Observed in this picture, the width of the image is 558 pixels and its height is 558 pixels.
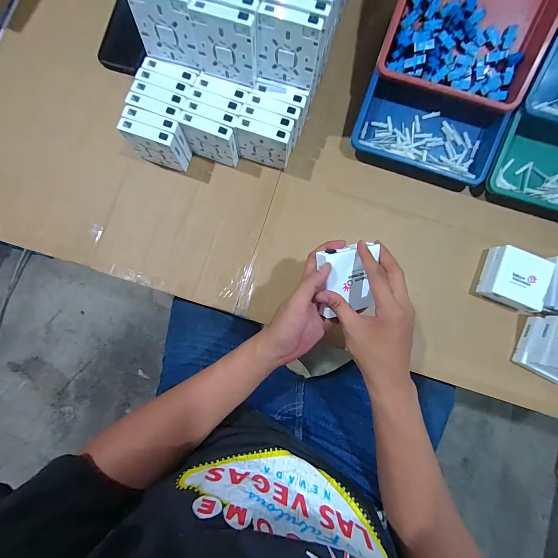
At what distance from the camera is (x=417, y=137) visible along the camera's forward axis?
1.652ft

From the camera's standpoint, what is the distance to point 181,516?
0.242 meters

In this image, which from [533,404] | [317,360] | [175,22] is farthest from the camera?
[317,360]

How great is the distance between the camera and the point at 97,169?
51.8 cm

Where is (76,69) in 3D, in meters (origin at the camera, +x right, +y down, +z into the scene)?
(-0.379, -0.393, 0.523)

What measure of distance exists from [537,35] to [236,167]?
514 millimetres

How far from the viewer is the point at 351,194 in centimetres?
52.2

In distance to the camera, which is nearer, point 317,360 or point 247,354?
point 247,354

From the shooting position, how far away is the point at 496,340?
0.494 meters

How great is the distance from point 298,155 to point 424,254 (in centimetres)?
29.4

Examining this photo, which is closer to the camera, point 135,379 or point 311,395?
point 311,395

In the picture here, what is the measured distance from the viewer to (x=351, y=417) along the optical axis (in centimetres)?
43.8

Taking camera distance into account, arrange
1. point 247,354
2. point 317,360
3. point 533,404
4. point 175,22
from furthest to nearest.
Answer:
point 317,360, point 533,404, point 175,22, point 247,354

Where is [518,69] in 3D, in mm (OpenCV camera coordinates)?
(387, -338, 452)

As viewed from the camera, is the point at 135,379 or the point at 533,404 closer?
the point at 533,404

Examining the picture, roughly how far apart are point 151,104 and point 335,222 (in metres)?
0.358

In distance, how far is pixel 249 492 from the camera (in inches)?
10.92

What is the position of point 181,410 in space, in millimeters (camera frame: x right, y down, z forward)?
(-117, 157, 333)

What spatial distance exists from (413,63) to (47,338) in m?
1.536

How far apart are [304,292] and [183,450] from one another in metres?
0.241

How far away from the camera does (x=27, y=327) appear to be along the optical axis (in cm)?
119.1

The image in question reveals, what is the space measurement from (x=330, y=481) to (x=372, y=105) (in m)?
0.582

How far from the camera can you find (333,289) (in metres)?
0.351
